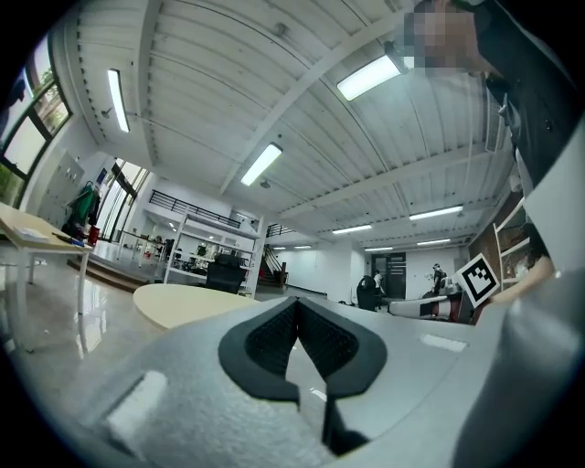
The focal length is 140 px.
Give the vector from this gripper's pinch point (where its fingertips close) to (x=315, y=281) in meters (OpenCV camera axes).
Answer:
(0.905, 2.160, 5.439)

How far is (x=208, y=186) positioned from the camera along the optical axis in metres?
3.216

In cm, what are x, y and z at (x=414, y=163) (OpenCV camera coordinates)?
(193.2, -106.7, 166.4)

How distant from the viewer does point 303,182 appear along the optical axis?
9.171 ft

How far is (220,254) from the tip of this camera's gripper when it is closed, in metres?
1.924

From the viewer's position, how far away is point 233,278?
167.4 centimetres

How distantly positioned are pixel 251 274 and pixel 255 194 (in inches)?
84.97

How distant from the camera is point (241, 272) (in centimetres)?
173.3

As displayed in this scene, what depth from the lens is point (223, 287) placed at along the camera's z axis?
1.595 meters

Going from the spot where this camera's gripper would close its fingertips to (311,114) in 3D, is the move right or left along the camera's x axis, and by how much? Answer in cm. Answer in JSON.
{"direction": "right", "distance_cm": 20.6}

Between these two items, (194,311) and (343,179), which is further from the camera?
(343,179)

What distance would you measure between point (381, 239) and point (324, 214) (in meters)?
3.078

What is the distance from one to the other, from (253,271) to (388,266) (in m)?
5.365

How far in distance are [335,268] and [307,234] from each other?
1.772m

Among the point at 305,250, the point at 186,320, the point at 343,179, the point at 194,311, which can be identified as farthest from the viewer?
the point at 305,250

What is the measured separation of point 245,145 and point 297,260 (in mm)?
5357

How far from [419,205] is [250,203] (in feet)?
14.791

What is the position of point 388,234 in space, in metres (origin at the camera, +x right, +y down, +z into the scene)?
(3.560, 0.187, 4.585)

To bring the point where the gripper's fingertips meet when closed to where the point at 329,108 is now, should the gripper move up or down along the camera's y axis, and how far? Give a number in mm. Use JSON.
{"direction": "up", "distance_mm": 1502}

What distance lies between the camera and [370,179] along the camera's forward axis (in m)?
2.270

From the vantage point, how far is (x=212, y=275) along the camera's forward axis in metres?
1.598

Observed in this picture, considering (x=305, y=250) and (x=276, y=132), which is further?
(x=305, y=250)

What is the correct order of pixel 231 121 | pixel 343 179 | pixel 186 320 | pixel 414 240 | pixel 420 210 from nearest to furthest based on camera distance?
1. pixel 186 320
2. pixel 231 121
3. pixel 343 179
4. pixel 420 210
5. pixel 414 240

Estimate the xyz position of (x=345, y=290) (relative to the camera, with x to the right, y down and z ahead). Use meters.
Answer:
(1.952, 2.291, 4.764)

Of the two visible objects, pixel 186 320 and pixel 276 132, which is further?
pixel 276 132

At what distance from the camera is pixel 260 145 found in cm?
200.0

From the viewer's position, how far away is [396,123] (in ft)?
4.080
